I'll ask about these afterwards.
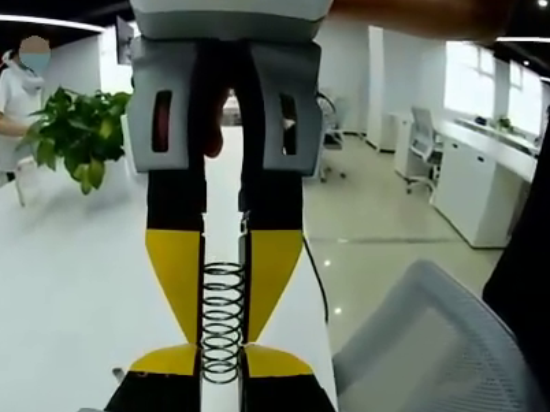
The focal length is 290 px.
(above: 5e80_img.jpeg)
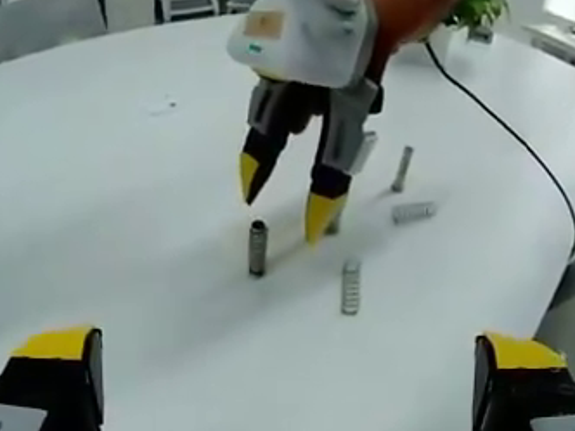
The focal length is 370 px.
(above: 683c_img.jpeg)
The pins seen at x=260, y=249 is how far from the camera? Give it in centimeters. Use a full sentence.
In camera coordinates, the pins seen at x=260, y=249 have a depth of 30 centimetres.
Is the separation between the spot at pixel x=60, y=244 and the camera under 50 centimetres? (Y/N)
Y.
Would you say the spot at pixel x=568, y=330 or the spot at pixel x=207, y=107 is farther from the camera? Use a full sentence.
Between the spot at pixel x=207, y=107 and the spot at pixel x=568, y=330, the one that lies farther from the camera is the spot at pixel x=207, y=107.
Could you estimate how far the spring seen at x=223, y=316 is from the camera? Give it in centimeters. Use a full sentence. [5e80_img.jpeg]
The scene depth at the spring seen at x=223, y=316 is 11 centimetres.
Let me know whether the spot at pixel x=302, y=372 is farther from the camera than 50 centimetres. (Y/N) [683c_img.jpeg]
N.
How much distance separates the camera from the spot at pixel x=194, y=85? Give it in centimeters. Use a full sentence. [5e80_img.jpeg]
The distance between the lens and the spot at pixel x=194, y=85 is 10 centimetres.
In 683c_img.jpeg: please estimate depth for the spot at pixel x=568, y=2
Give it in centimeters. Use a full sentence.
Looking through the camera, the spot at pixel x=568, y=2 is about 335 centimetres away.
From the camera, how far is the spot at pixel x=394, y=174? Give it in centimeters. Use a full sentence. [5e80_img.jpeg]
The camera is separated from the spot at pixel x=394, y=174 by 358 centimetres.
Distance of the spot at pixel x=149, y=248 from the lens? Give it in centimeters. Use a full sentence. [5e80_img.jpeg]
Relative to the camera, the spot at pixel x=149, y=248 sits at a depth of 10 centimetres.
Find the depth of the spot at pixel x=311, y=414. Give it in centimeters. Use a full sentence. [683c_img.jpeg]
Relative to the camera, the spot at pixel x=311, y=414 sits at a depth of 23 centimetres.
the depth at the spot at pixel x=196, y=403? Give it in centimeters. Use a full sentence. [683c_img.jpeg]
The image puts the spot at pixel x=196, y=403 at a depth of 23 centimetres.
